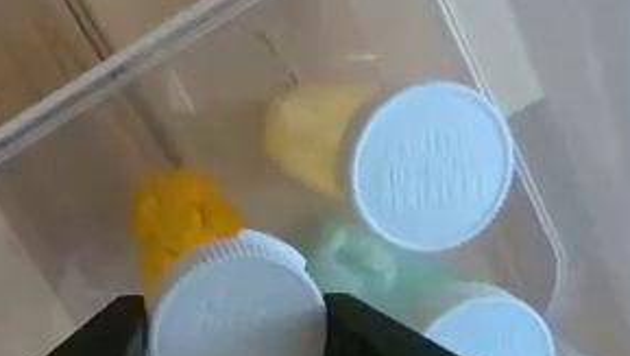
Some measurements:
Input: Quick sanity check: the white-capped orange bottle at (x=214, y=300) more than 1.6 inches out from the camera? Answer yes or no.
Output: yes
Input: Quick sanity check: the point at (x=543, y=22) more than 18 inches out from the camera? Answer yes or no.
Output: no
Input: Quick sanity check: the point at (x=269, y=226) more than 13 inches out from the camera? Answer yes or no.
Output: no
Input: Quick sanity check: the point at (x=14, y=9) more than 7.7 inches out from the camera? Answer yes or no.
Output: no
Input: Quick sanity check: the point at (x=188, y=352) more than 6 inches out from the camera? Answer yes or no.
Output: no
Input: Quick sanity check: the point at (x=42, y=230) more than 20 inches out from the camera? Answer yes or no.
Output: no
